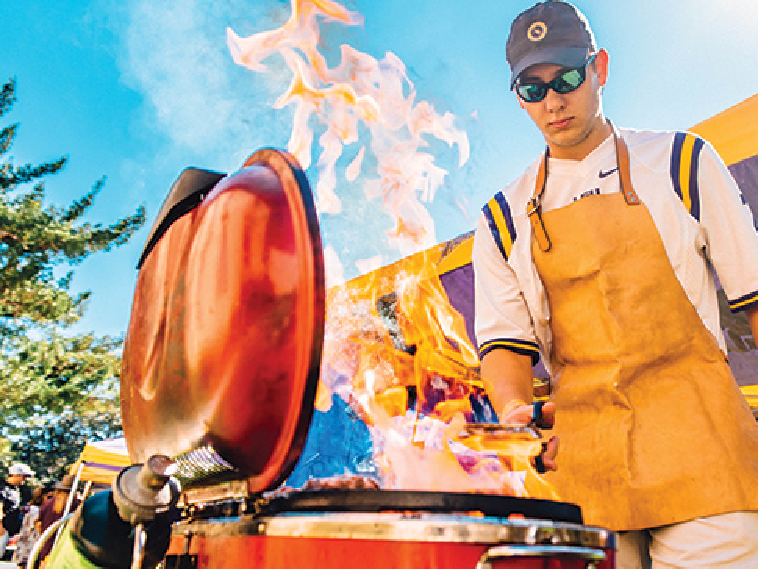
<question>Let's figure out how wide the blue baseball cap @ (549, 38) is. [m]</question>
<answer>0.17 metres.</answer>
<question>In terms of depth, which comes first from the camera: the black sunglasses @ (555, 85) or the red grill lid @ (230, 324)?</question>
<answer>The red grill lid.</answer>
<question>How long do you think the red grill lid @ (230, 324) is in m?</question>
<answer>0.44 metres.</answer>
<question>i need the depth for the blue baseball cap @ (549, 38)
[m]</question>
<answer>1.39 metres.</answer>
